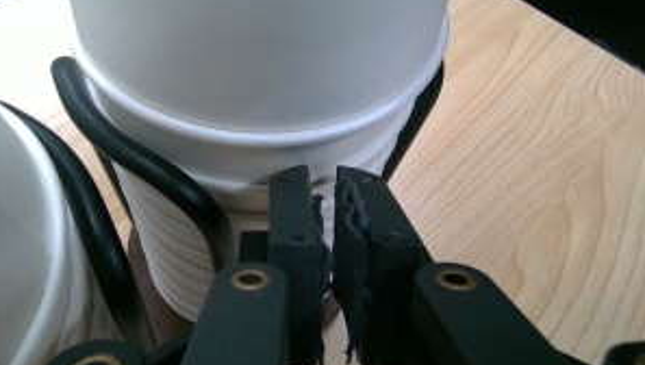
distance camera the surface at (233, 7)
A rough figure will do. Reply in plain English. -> It's about 8 centimetres away.
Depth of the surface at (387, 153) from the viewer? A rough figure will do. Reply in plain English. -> The depth is 12 centimetres.
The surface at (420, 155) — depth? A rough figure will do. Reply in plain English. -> I'd say 28 centimetres.
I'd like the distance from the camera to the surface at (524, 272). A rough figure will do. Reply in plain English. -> Approximately 25 centimetres.
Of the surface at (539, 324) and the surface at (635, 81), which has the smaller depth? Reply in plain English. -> The surface at (539, 324) sits closer.
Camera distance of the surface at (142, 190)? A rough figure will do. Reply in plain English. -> Approximately 11 centimetres.
